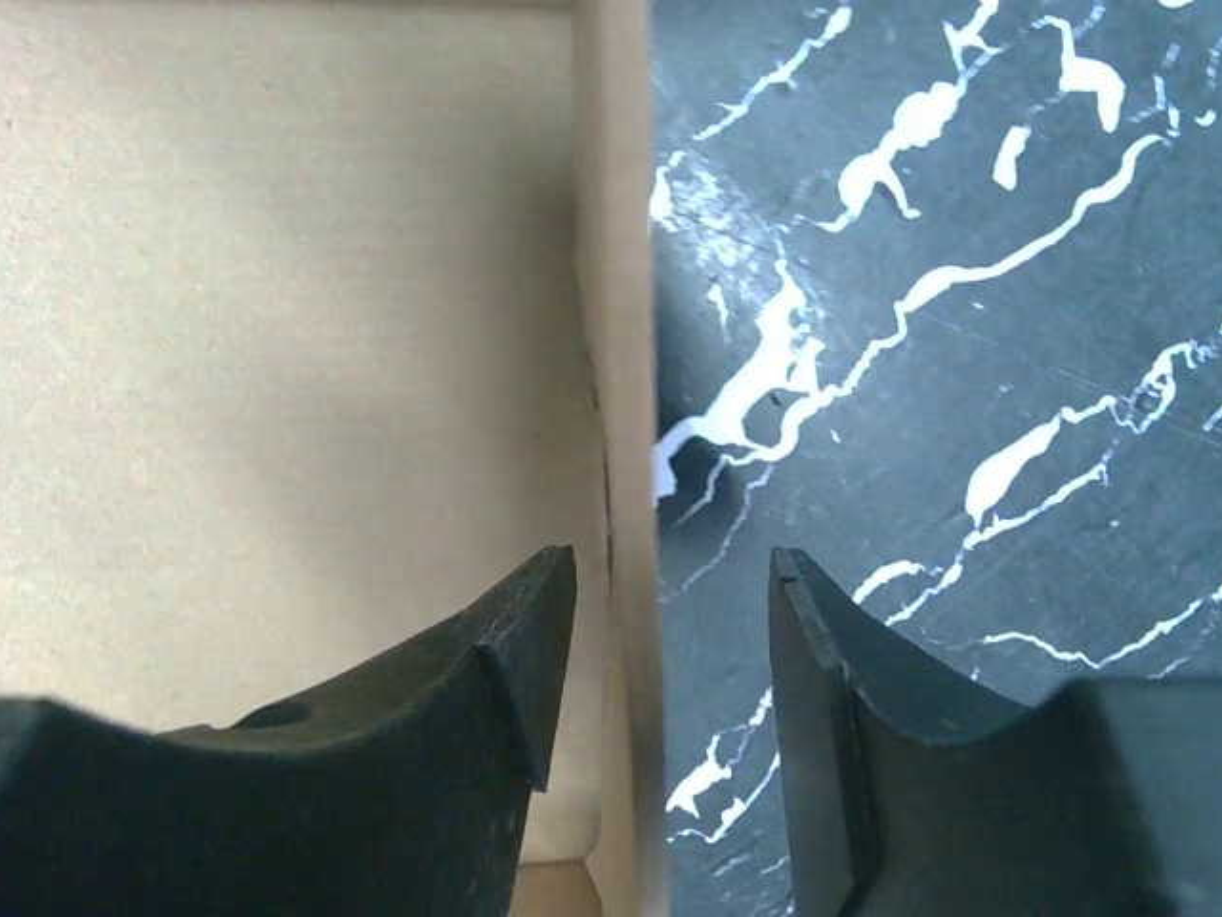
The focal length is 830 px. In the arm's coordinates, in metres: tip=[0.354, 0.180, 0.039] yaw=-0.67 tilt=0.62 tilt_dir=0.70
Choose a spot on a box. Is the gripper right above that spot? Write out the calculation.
Box: at (277, 256)
Going straight down, the gripper lands at: (654, 522)
Gap right in the image ~ -0.064 m
Gap up in the image ~ 0.054 m
Image right, in the arm's axes = (cos(yaw), sin(yaw)) = (cos(-0.67), sin(-0.67)) = (0.784, -0.621)
Image up, in the arm's axes = (-sin(yaw), cos(yaw)) = (0.621, 0.784)
Move = gap right * image right + gap up * image up = -0.064 * (0.784, -0.621) + 0.054 * (0.621, 0.784) = (-0.017, 0.082) m
Goal = tip + move = (0.354, 0.180) + (-0.017, 0.082) = (0.337, 0.262) m
Length of the move = sqrt((-0.017)**2 + 0.082**2) = 0.084 m
Lined up (within 0.02 m)? 0.084 >= 0.02, so no
